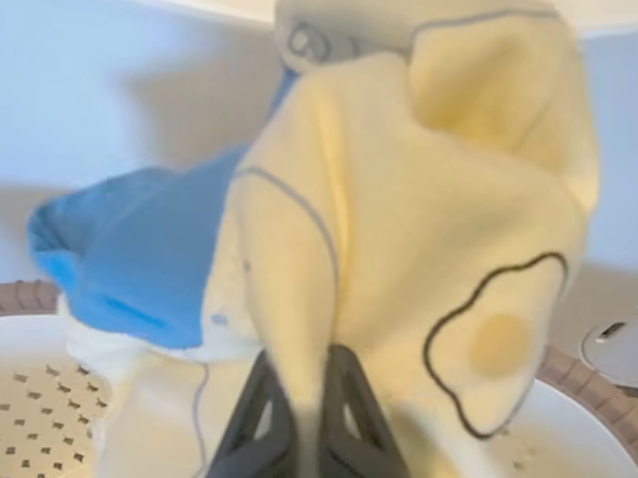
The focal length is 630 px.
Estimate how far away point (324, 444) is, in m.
0.081
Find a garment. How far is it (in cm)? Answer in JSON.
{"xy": [381, 232], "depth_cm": 9.2}
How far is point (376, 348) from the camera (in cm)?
9.5
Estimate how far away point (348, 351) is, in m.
0.093
